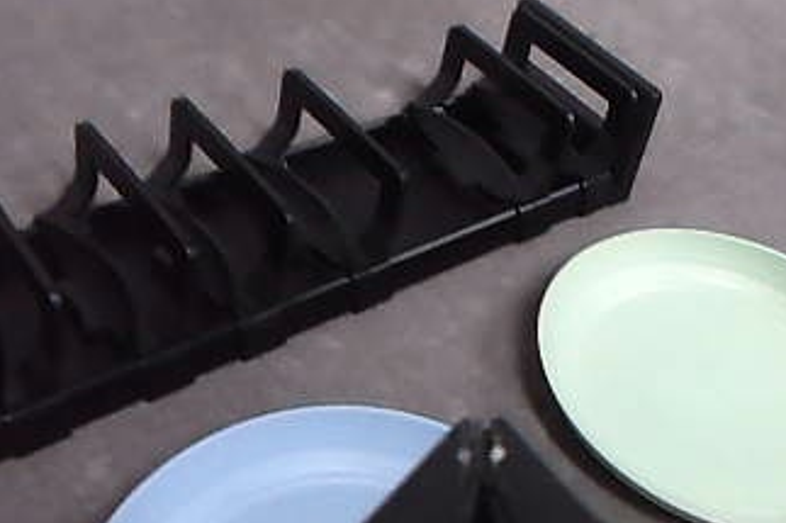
[INFO] approach-axis distance from fingertips to the rack at (27, 332) (inches): 12.8
[INFO] the rack at (27, 332) left or right of hand: left
